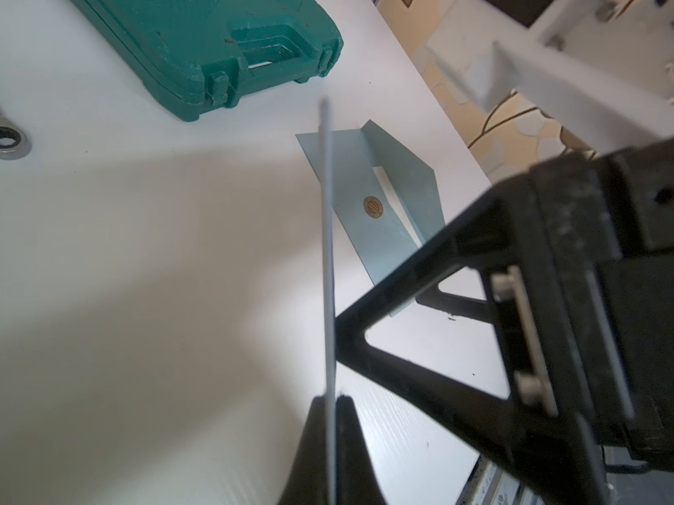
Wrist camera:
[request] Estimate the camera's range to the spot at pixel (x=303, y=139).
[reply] From the lens, the spot at pixel (x=303, y=139) is about 12.8 in away.
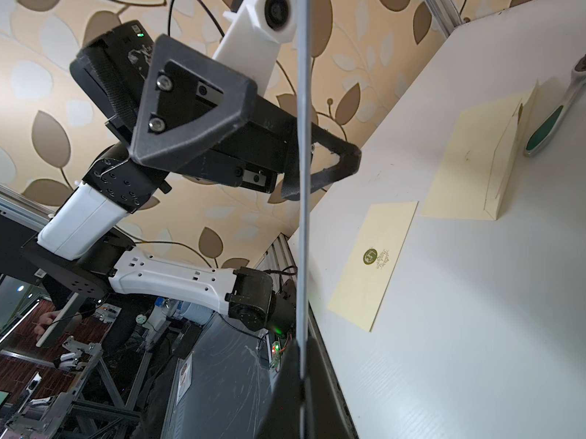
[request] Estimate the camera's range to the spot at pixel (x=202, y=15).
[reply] From the lens, the spot at pixel (x=202, y=15) is about 21.1 in away.
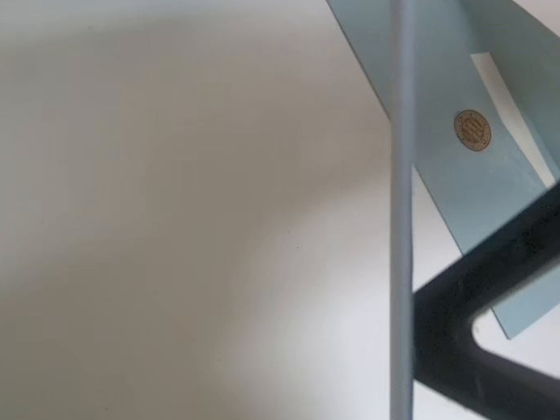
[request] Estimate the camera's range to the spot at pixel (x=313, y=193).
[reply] From the lens, the spot at pixel (x=313, y=193) is about 10.6 in away.
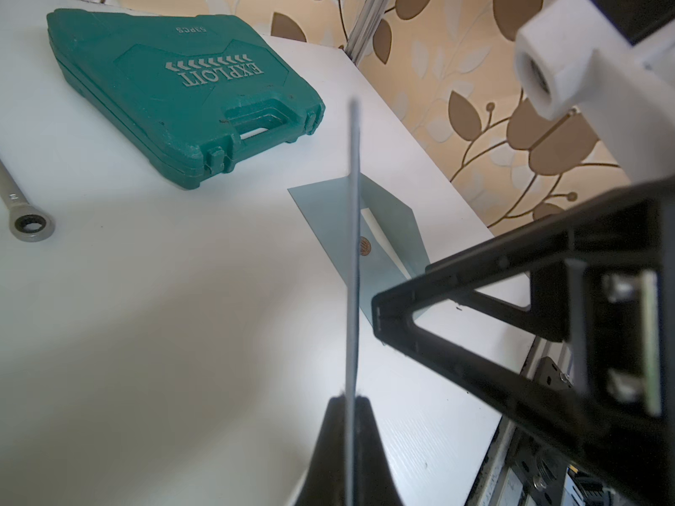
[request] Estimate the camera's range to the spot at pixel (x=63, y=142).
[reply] From the lens, the spot at pixel (x=63, y=142) is about 10.7 in away.
